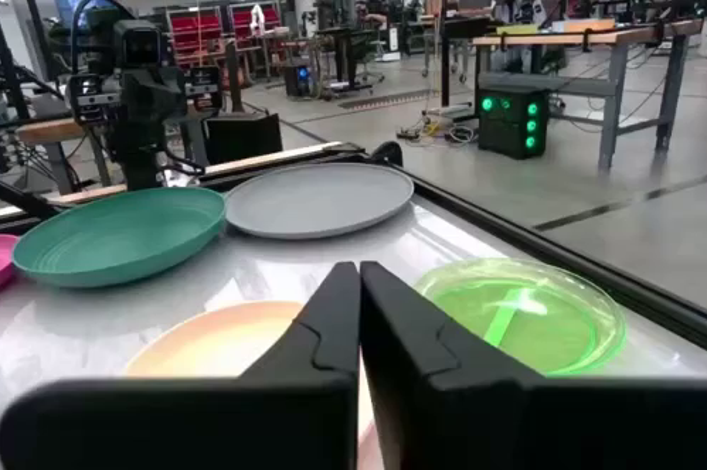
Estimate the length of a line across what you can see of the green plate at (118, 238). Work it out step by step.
True span ≈ 24.4 cm
Opposite edges: (19, 267), (223, 209)
Span in pixels = √((223 − 19)² + (267 − 209)²) = 212 px
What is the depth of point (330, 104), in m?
5.234
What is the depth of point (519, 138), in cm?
351.5
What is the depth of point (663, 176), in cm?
286.7
